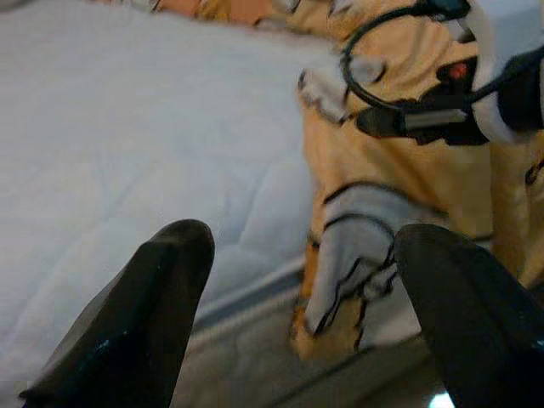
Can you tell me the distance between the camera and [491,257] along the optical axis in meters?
0.074

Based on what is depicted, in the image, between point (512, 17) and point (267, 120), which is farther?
point (267, 120)

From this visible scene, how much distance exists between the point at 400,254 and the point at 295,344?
0.923ft

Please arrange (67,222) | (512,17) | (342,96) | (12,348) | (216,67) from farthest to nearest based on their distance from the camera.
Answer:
(216,67), (342,96), (67,222), (12,348), (512,17)

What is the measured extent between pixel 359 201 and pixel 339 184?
0.024 m

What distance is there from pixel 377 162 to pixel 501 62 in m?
0.142

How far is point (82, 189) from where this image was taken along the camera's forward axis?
33.5 cm

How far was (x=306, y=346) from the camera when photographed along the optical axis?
1.121ft

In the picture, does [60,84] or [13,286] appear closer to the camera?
[13,286]

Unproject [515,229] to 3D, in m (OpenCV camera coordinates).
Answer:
(0.286, 0.027, 0.413)

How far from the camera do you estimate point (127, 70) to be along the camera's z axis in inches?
21.10

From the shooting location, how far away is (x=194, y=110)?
1.375ft

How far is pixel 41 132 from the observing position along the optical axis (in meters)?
0.424

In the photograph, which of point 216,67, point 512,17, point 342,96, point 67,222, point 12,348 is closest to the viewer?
point 512,17

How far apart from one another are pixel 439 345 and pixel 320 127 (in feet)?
0.963

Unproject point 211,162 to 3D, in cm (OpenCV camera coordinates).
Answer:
(-6.6, -4.4, 34.9)

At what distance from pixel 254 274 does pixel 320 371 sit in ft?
0.769

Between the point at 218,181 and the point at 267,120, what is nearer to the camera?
the point at 218,181

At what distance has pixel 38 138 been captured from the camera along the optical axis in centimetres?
41.2

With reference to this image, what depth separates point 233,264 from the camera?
310mm

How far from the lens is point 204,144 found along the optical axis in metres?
0.368

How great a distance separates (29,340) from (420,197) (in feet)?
1.160

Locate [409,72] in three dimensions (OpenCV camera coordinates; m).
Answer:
(0.145, -0.147, 0.377)
